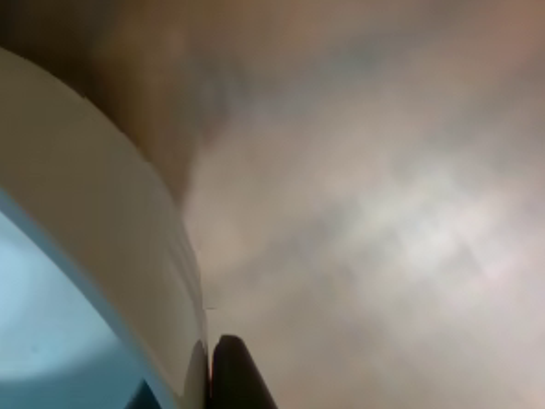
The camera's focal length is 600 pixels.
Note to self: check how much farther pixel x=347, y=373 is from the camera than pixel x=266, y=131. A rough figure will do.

Measured from the camera, pixel x=347, y=373 sits behind pixel x=266, y=131 by 3 centimeters.

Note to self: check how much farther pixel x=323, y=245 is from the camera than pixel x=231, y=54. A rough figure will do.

Measured from the camera, pixel x=323, y=245 sits behind pixel x=231, y=54 by 2 centimeters.

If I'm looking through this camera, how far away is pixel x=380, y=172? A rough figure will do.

The range from the camera to pixel x=380, y=172 is 13 centimeters.

